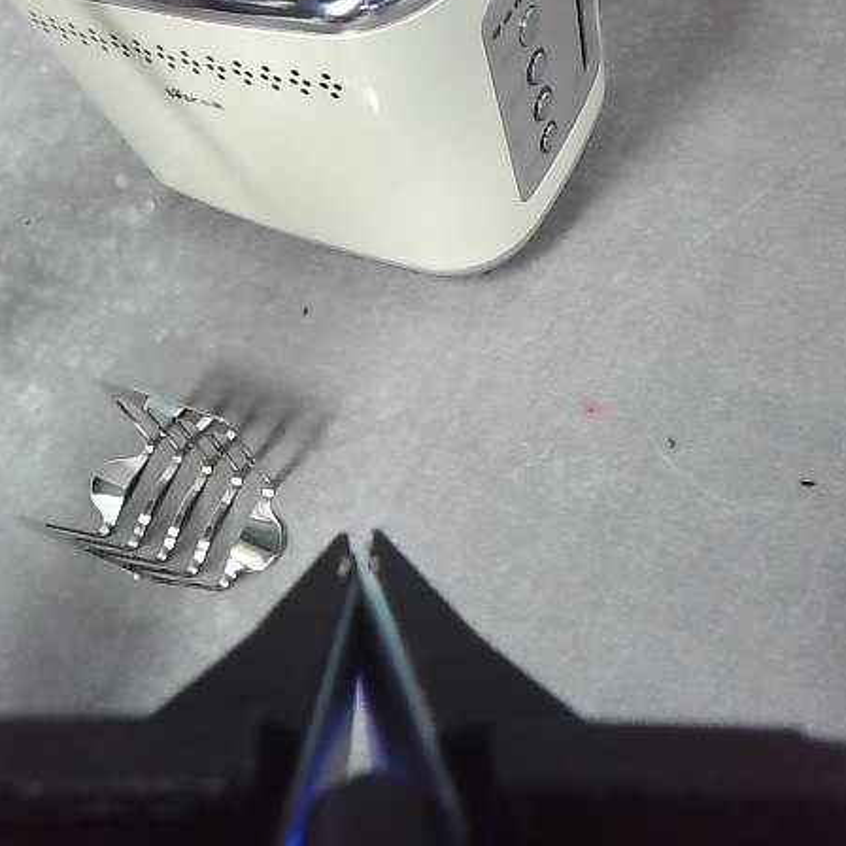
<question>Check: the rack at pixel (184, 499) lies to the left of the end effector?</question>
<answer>Yes.</answer>
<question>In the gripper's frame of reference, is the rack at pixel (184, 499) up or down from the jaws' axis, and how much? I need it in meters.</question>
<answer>Down by 0.132 meters.</answer>
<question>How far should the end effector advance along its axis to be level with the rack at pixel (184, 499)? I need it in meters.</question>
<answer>Approx. 0.272 meters.</answer>
